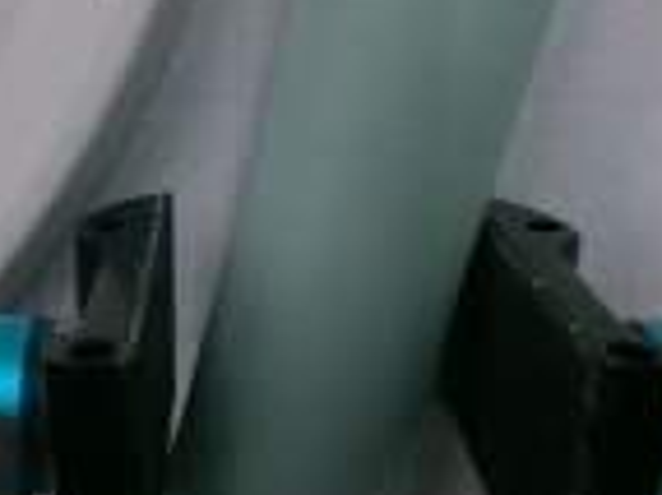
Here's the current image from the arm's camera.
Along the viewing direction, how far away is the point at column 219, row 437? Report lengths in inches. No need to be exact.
3 in.

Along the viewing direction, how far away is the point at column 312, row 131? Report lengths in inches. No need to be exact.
3 in.

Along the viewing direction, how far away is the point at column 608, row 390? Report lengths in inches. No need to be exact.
3 in.

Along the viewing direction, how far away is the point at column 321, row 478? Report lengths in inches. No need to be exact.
3 in.

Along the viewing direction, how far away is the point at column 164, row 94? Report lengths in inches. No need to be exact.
4 in.

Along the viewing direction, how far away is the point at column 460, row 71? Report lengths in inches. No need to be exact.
3 in.

